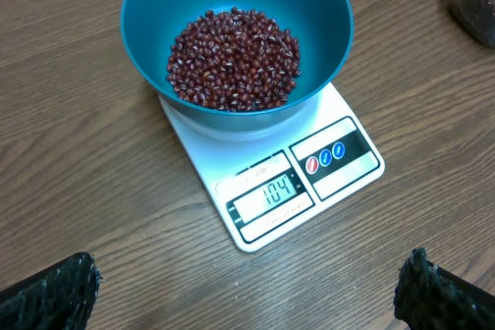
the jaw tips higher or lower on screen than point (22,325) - Higher
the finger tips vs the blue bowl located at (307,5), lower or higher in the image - Lower
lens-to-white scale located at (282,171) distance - 27 cm
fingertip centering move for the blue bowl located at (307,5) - Right 5 cm; up 7 cm
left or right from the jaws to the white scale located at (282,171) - Right
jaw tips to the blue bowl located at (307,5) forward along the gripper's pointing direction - 24 cm
